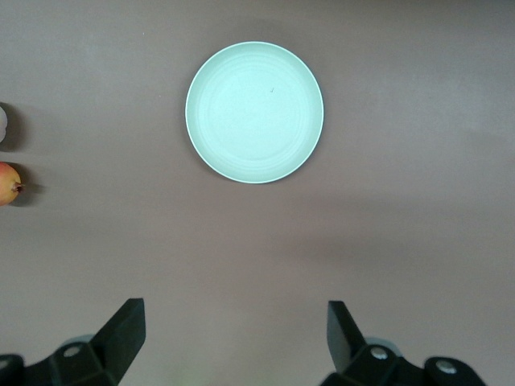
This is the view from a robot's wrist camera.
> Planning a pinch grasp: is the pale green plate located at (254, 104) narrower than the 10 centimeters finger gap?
Nope.
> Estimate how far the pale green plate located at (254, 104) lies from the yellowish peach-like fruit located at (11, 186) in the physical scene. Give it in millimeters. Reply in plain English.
The pale green plate located at (254, 104) lies at a distance from the yellowish peach-like fruit located at (11, 186) of about 418 millimeters.
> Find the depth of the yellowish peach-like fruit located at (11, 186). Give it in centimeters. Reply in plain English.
From the lens, the yellowish peach-like fruit located at (11, 186) is about 50.0 centimeters away.
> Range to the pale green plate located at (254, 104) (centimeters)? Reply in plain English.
Measured from the camera, the pale green plate located at (254, 104) is 52.3 centimeters away.
